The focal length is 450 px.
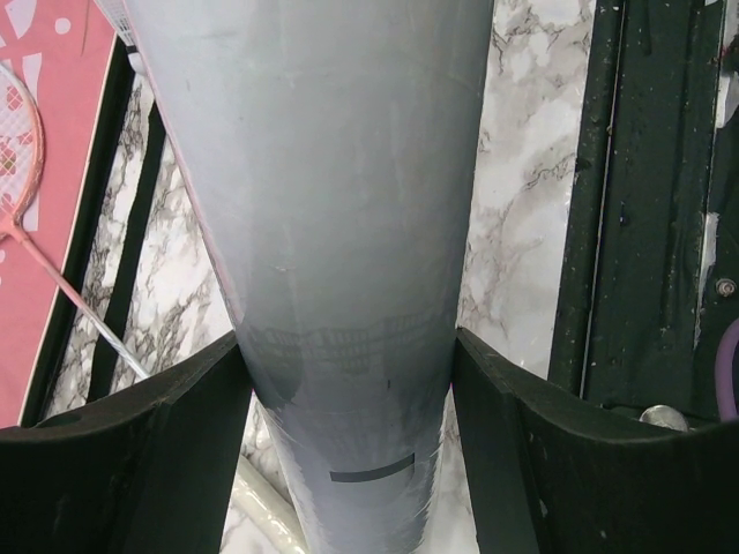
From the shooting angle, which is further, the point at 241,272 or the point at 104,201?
the point at 104,201

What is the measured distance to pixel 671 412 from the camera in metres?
0.29

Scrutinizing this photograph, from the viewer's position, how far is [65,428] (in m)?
0.07

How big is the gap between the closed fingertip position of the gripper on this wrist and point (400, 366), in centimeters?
4.3

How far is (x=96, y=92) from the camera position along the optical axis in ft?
1.31

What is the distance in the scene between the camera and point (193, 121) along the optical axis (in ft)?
0.25

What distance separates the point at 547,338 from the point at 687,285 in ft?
0.32

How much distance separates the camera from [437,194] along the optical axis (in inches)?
3.44

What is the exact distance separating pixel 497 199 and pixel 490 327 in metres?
0.09

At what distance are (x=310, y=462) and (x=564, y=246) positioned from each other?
0.834 feet

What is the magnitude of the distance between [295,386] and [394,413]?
27 millimetres

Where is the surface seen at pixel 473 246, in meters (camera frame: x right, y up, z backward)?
(0.074, 0.027, -0.332)

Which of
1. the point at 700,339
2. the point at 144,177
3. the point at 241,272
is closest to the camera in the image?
the point at 241,272

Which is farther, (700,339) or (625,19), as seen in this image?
(625,19)

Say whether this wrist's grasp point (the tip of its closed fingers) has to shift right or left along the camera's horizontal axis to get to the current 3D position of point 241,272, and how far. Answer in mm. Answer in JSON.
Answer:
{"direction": "left", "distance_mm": 21}

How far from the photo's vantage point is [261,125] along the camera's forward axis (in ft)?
0.24

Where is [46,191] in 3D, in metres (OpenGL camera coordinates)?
(-0.295, 0.083, -0.405)

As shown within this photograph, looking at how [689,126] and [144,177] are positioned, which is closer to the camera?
[689,126]

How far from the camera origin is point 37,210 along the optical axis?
406 mm

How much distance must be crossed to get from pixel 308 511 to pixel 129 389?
3.53 inches

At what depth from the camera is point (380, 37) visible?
0.220 ft

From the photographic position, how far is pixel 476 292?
328mm

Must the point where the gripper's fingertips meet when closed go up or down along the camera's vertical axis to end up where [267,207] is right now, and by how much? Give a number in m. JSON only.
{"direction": "up", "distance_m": 0.032}

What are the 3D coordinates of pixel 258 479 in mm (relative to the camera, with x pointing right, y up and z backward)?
(-86, -148, -338)

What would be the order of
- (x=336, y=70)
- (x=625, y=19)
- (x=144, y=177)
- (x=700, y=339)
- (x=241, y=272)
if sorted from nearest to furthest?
1. (x=336, y=70)
2. (x=241, y=272)
3. (x=700, y=339)
4. (x=625, y=19)
5. (x=144, y=177)

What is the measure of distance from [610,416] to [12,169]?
520 mm

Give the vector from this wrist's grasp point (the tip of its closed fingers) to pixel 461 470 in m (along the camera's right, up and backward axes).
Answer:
(0.069, -0.115, -0.171)
